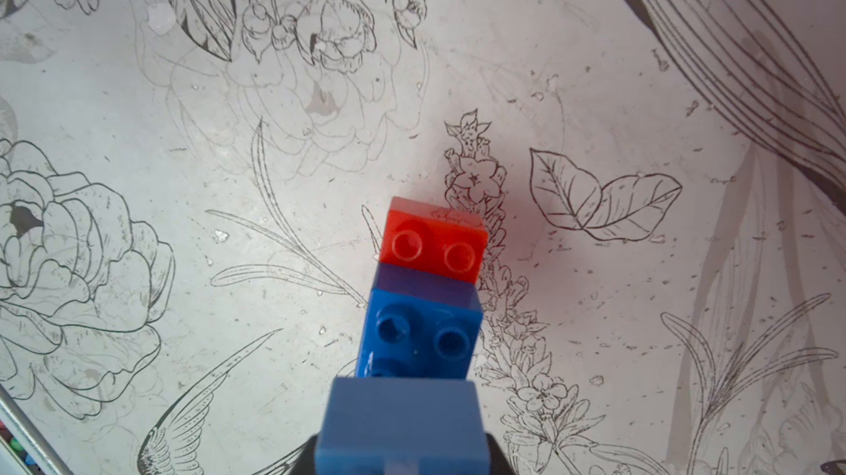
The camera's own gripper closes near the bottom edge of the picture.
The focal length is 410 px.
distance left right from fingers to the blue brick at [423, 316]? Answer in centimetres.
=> right by 0.6
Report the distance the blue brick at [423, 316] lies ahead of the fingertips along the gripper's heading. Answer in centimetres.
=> 2.7
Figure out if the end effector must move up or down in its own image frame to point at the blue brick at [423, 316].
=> up
